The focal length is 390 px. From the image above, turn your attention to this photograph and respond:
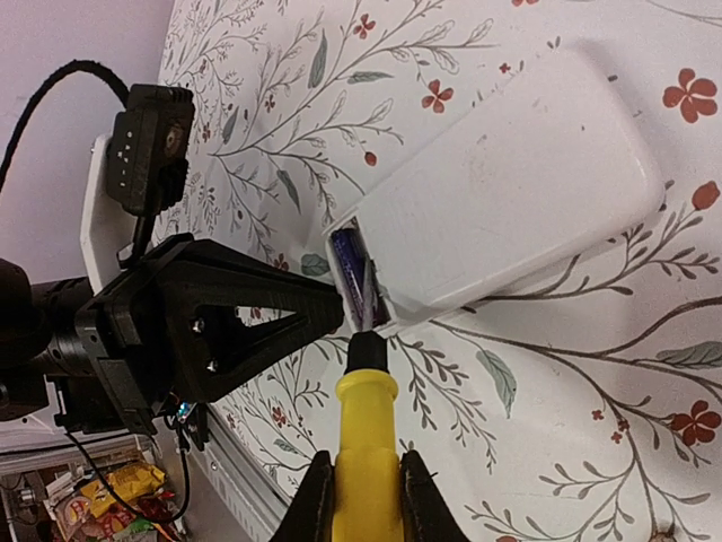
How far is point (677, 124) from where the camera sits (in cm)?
7.9

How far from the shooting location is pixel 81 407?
30.4 centimetres

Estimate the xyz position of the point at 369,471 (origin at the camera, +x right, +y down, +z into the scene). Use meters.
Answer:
(0.001, 0.047, 0.081)

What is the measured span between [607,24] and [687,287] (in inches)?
3.31

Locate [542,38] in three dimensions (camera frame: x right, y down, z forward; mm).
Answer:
(61, -78, 105)

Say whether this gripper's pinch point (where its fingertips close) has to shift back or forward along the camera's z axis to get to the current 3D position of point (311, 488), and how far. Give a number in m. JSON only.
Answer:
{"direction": "back", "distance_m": 0.020}

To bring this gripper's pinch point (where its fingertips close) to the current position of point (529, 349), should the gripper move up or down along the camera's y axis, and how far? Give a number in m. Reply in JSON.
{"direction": "up", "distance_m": 0.025}

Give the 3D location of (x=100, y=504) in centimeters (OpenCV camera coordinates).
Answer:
(-47.1, 42.1, 49.0)

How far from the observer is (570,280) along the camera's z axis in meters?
0.109

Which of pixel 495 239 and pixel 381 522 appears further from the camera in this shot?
pixel 495 239

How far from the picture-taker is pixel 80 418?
0.300 m

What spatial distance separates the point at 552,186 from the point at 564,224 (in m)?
0.010

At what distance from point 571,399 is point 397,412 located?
0.081m

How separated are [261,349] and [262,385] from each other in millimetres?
101

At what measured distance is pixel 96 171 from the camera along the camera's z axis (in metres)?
0.127

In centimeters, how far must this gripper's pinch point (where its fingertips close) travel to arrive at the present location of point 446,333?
6.6

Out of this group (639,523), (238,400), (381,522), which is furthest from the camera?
(238,400)

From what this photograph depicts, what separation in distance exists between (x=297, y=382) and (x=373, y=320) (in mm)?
95

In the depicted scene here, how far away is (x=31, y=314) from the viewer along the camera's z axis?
14.0 cm

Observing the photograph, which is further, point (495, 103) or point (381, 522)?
point (495, 103)

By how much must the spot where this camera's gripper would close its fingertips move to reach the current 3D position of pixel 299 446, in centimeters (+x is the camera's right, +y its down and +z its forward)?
(-4.3, 6.2, 13.6)

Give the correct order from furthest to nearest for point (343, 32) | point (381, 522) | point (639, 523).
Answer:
point (343, 32) > point (639, 523) > point (381, 522)

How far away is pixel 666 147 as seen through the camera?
83 millimetres

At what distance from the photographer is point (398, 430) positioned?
16.6 centimetres

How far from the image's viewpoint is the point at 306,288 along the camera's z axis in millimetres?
165

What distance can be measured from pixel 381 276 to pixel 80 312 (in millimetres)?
121

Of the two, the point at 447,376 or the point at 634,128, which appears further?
the point at 447,376
